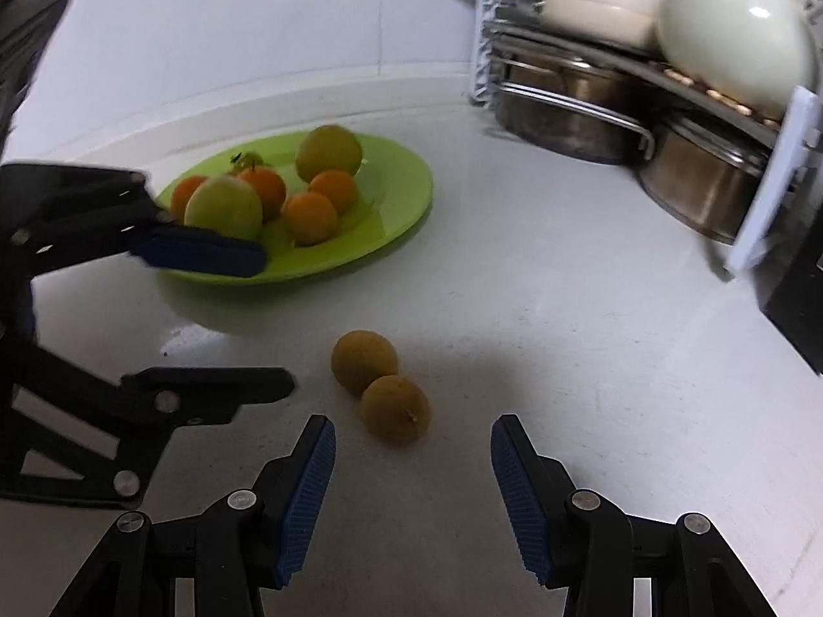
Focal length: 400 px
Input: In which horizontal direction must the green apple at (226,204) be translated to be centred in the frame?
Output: right
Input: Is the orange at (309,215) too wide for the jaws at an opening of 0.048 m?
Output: Nope
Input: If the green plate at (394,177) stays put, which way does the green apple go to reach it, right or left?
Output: right
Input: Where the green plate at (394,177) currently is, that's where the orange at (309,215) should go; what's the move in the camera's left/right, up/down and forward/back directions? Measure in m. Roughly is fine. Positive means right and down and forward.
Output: (0.05, -0.05, 0.07)
